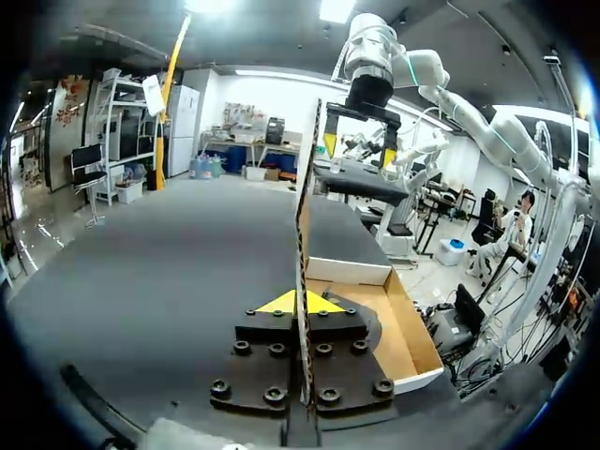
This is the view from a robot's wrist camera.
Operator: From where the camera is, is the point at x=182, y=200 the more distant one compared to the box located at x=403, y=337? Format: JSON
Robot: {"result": true}
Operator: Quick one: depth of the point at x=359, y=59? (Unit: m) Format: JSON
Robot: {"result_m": 0.259}
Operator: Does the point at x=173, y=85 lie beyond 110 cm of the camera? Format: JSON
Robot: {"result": true}
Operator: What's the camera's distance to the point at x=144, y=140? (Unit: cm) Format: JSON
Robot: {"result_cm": 241.2}
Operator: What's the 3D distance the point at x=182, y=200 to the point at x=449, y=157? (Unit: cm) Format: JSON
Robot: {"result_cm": 691.7}
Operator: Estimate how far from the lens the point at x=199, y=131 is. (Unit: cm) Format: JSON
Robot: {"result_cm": 381.3}
